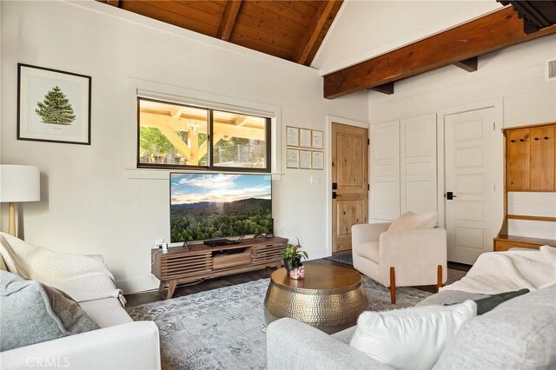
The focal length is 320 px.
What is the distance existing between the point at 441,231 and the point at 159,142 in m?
3.02

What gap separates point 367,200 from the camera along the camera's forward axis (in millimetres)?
5523

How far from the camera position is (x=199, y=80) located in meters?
3.70

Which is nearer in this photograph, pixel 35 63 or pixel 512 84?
pixel 35 63

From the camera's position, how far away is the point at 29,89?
9.03ft

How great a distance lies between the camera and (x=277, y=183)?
171 inches

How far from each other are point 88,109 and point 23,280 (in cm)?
236

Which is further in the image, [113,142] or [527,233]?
[527,233]

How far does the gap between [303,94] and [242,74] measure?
1015 mm

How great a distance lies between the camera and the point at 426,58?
11.9 feet

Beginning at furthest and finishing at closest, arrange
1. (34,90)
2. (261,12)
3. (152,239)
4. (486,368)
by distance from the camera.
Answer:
(261,12) → (152,239) → (34,90) → (486,368)

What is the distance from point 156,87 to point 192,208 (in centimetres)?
135

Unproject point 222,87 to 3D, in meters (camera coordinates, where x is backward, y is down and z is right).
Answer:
(-3.88, -1.19, -0.67)

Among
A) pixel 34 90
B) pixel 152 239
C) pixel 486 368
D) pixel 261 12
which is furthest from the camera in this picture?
pixel 261 12

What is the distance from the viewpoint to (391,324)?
892 millimetres

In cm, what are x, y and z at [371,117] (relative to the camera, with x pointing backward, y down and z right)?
(-554, -117, 162)

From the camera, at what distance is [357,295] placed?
205 cm

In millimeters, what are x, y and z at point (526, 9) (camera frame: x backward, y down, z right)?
(-1404, -774, 1091)

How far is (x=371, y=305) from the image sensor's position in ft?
9.07

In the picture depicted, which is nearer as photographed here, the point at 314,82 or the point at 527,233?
the point at 527,233

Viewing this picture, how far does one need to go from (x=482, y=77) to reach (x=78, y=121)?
475 cm

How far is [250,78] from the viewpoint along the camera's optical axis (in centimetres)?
412

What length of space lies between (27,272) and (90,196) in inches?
42.5
